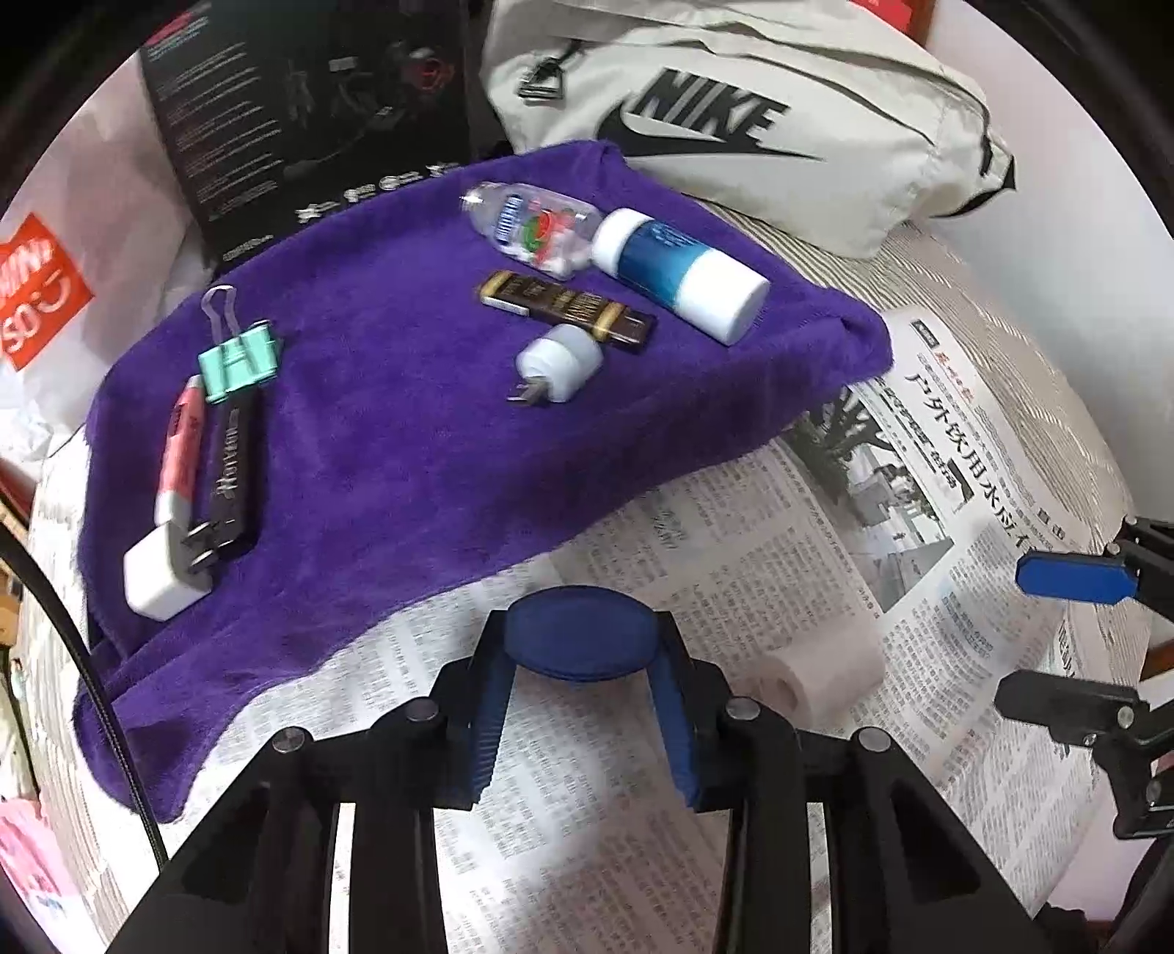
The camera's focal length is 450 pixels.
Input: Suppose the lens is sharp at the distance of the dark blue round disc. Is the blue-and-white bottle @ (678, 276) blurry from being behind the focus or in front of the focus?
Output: Behind the focus.
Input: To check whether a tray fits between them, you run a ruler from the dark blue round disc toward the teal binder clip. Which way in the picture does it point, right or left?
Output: Left.
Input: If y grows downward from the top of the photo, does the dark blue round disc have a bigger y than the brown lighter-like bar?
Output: Yes.
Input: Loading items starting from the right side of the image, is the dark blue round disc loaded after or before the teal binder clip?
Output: Before.
